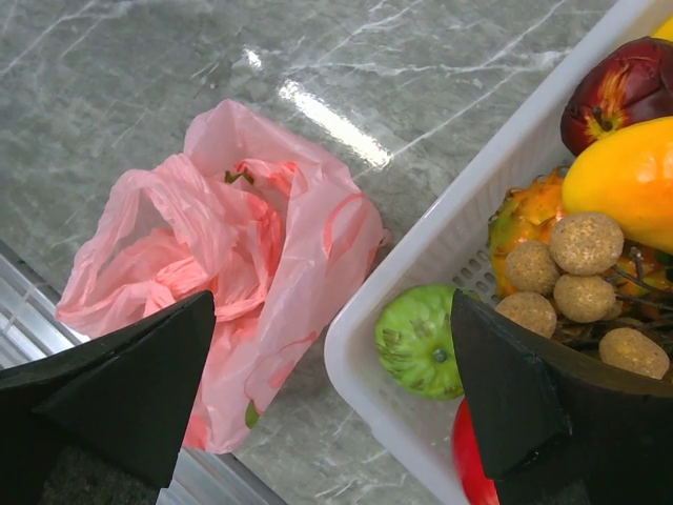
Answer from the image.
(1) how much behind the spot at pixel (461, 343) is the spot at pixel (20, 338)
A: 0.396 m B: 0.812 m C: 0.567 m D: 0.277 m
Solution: D
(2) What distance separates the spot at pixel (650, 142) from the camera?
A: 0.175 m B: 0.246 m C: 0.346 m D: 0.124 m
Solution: A
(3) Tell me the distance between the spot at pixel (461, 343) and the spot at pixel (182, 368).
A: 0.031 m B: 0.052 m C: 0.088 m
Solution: C
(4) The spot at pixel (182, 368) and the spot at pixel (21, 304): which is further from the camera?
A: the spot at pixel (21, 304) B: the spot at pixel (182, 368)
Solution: A
